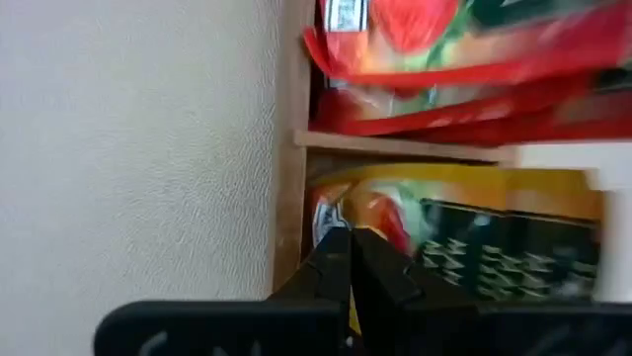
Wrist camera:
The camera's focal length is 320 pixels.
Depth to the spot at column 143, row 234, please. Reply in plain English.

Along the camera's viewing axis, the spot at column 143, row 234 is 13.0cm out.

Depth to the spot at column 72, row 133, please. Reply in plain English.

Along the camera's viewing axis, the spot at column 72, row 133 is 12.4cm out.

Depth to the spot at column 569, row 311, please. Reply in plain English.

Along the camera's viewing axis, the spot at column 569, row 311 is 3.4cm out.

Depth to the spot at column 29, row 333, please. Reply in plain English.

Along the camera's viewing axis, the spot at column 29, row 333 is 12.4cm out.

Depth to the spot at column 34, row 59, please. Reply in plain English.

Along the camera's viewing axis, the spot at column 34, row 59 is 12.1cm out.

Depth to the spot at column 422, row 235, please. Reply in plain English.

Along the camera's viewing axis, the spot at column 422, row 235 is 10.2cm out.

